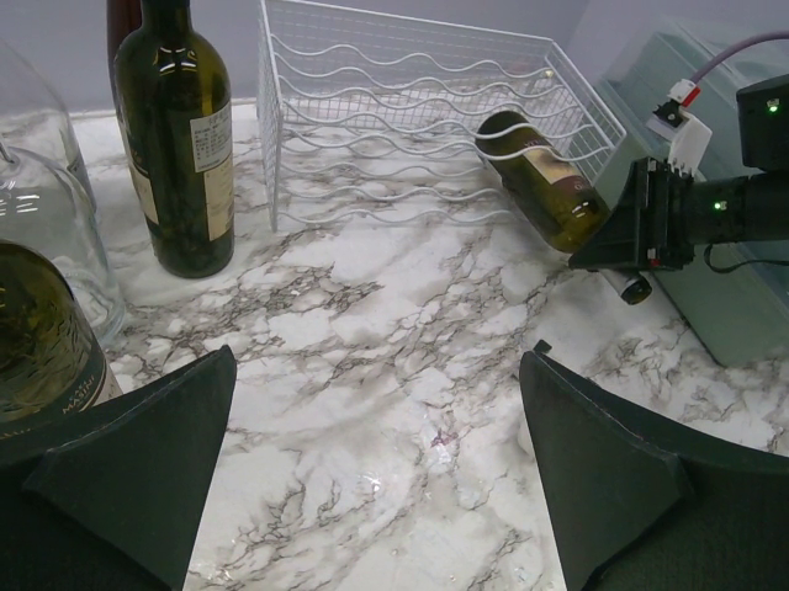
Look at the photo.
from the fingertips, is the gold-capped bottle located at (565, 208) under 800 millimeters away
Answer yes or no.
yes
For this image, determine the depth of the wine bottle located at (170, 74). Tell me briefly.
Looks like 310 millimeters.
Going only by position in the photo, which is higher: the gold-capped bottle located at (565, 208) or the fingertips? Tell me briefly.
The gold-capped bottle located at (565, 208) is higher in the photo.
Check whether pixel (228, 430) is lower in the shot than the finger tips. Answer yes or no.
Yes.
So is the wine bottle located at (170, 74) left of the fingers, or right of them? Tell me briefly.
Left, I think.
